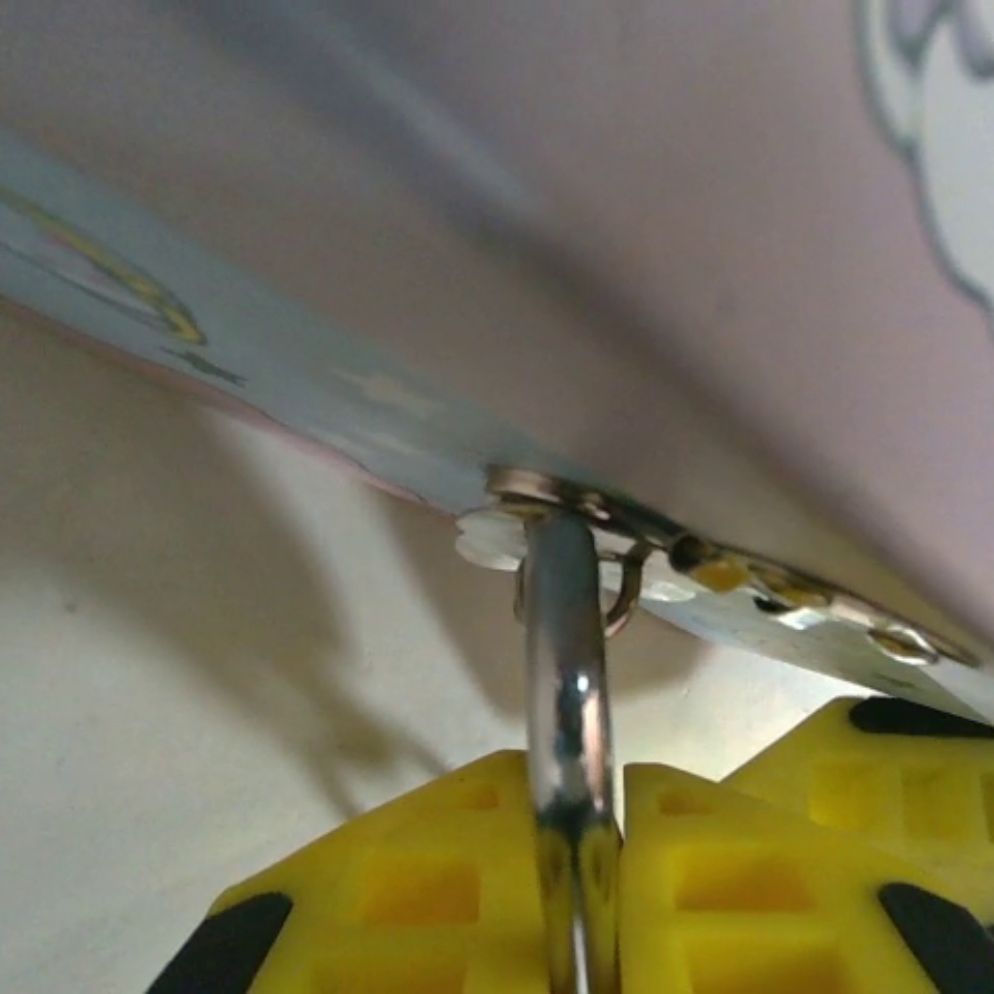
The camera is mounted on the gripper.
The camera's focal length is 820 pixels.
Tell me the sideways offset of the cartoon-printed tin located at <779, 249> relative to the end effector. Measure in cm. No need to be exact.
For the cartoon-printed tin located at <779, 249>: 1 cm right.
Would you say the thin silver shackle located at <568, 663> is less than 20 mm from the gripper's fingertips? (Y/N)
N
